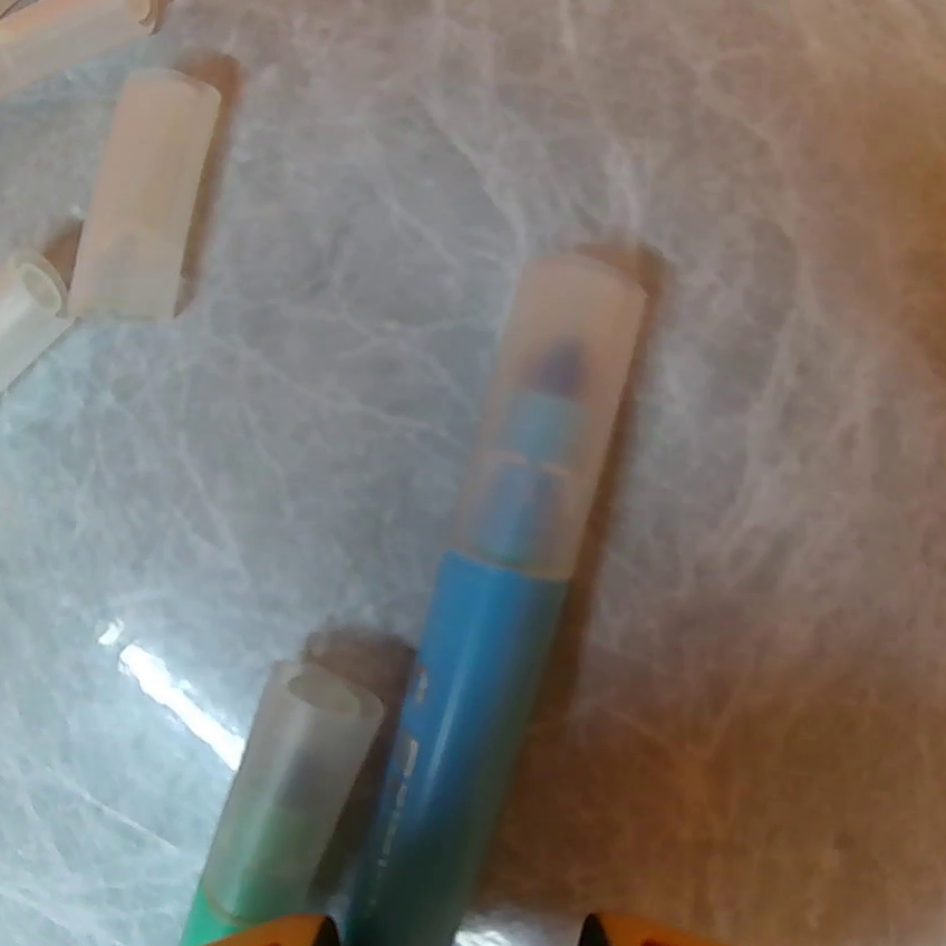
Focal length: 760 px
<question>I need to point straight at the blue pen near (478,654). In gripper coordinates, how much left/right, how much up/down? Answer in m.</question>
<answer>Right: 0.002 m / up: 0.035 m.</answer>
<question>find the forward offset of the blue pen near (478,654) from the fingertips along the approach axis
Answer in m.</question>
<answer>Approx. 0.013 m.</answer>
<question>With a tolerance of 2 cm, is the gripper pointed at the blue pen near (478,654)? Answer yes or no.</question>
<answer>no</answer>
